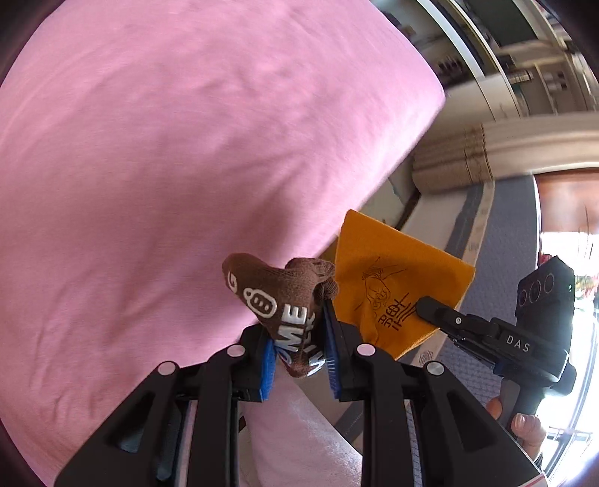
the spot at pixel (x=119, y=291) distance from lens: 15.0 centimeters.
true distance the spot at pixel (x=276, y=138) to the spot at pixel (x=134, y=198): 14.8 centimeters.
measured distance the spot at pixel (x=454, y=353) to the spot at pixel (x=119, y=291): 62.2 centimeters.
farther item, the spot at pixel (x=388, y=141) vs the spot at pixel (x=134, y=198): The spot at pixel (x=388, y=141).
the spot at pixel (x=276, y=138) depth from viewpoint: 21.4 centimeters.
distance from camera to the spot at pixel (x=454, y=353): 41.8 centimeters.
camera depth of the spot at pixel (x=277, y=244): 21.9 centimeters.
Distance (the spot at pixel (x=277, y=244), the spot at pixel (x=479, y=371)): 51.0 centimeters.
